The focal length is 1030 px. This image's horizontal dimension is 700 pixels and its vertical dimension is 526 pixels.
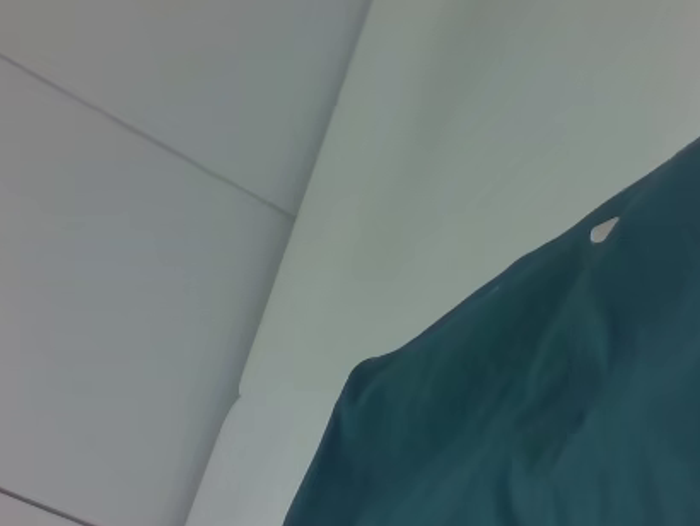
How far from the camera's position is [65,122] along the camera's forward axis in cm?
103.9

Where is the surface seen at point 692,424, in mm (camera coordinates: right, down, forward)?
(125, 59, 377)

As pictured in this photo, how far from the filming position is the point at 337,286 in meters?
0.88

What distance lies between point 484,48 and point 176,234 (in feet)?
1.29

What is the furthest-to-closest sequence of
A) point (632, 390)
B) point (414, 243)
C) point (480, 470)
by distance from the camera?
point (414, 243) > point (480, 470) > point (632, 390)

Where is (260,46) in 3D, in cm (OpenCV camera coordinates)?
(-10.0, -24.2, 117.0)

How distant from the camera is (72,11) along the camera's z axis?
3.517ft

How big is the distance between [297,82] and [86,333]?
0.39m

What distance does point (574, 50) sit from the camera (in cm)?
66.4

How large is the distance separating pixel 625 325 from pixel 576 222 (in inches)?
4.59

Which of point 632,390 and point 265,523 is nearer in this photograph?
point 632,390

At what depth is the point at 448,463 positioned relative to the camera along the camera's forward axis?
0.53 metres

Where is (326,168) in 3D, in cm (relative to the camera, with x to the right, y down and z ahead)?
(-2.5, -10.1, 110.8)

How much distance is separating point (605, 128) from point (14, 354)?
0.60 metres

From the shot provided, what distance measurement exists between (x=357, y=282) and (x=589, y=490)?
44.0cm

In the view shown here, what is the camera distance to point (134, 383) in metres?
0.99

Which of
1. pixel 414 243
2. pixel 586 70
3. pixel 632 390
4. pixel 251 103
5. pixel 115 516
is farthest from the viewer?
pixel 251 103

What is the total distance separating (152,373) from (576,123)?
540 millimetres

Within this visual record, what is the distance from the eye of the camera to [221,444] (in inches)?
38.27

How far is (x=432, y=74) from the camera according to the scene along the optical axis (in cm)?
92.1

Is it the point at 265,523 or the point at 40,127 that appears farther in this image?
the point at 40,127

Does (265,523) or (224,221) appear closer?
(265,523)

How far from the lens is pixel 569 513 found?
0.42 metres
